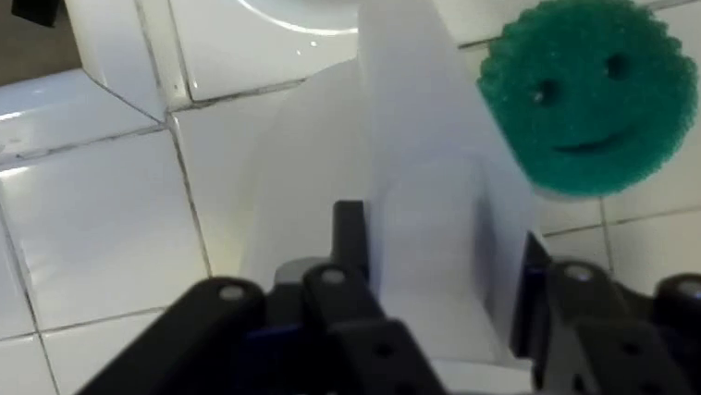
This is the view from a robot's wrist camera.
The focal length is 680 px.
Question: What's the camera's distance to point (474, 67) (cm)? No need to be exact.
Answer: 35

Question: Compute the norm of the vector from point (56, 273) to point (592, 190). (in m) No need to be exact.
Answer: 0.30

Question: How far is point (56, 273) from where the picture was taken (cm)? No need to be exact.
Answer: 39

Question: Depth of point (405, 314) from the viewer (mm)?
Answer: 154

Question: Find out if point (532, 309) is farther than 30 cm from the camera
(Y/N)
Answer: N.

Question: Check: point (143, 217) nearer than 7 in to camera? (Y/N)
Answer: N.

